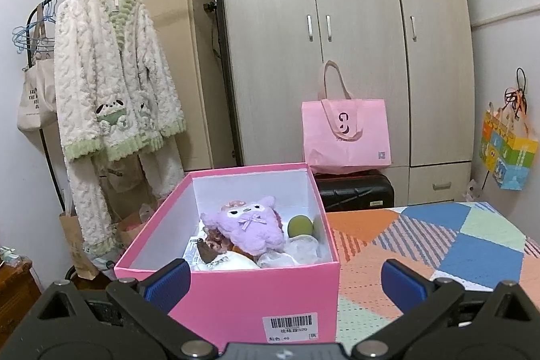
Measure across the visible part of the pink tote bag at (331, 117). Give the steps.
Actual span ~ 31.3 cm
Edges: (302, 120), (386, 113)
Apparent span = sqrt((386 - 302)**2 + (120 - 113)**2) = 84 px
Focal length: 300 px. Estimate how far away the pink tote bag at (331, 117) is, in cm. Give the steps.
Depth = focal length * actual span / apparent span = 300 * 31.3 / 84 = 111.8 cm
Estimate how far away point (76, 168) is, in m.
0.781
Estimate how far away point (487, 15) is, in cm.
87.0
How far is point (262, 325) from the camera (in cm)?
25.3
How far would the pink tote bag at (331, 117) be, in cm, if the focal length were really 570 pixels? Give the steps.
Depth = focal length * actual span / apparent span = 570 * 31.3 / 84 = 212.4 cm
